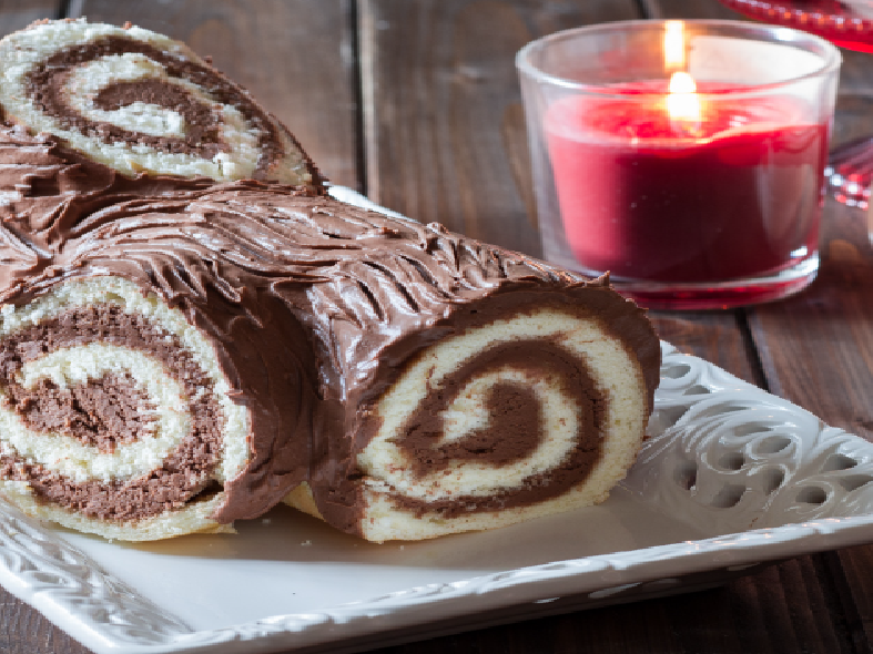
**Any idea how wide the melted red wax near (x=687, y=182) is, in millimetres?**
Close to 73 mm.

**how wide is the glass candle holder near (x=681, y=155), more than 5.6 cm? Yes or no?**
yes

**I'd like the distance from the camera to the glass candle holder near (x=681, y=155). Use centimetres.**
Depth: 61.3 cm.

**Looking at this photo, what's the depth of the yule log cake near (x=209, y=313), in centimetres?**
Roughly 51.2 cm from the viewpoint.

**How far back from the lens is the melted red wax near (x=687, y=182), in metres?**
I'd say 0.617 m.

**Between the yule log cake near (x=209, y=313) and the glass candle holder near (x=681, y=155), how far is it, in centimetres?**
Around 16.7 cm.

